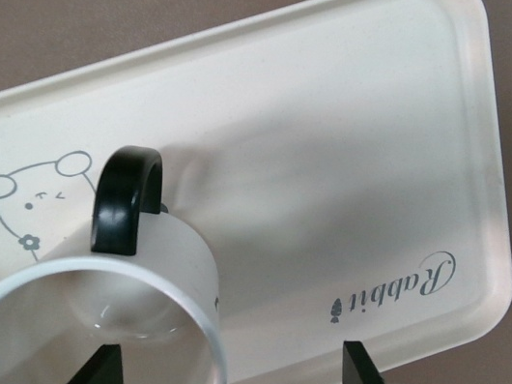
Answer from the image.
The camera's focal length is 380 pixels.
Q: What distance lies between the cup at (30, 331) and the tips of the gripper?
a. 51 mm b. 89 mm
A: b.
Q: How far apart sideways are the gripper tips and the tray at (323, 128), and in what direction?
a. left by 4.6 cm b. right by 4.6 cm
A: b.
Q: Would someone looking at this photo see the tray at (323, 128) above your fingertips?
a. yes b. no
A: a.
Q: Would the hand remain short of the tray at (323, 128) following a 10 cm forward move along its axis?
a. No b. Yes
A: a.
